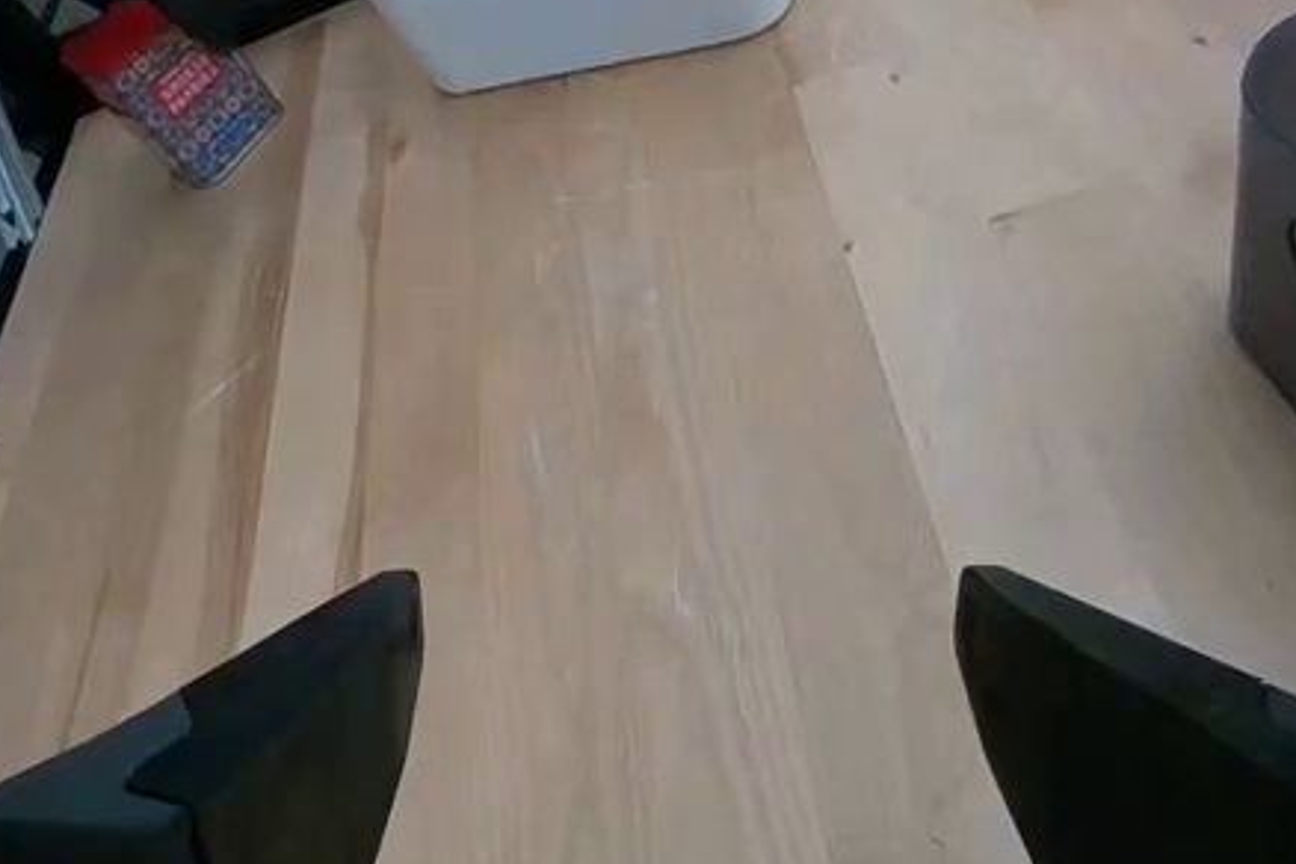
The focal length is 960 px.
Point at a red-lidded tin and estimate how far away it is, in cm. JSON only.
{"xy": [184, 87], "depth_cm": 47.3}
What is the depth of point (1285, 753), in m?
0.07
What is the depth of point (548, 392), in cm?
34.7
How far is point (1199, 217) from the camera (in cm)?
29.1
